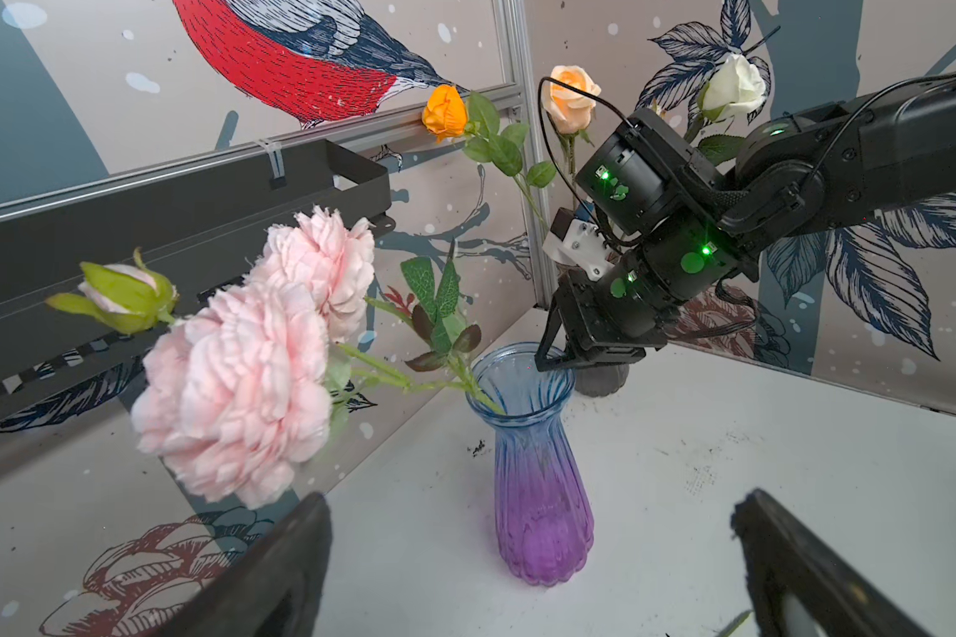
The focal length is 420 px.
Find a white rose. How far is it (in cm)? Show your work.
Location: (733, 93)
Endpoints: (712, 77), (756, 110)
Apparent size = √((756 - 712)² + (110 - 77)²) = 55 px
Real size ≈ 5.1 cm
Distance = focal length · real size / apparent size = 420 · 5.1 / 55 = 38.9 cm
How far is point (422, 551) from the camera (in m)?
0.488
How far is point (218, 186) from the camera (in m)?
0.411
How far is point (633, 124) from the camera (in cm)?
27.5
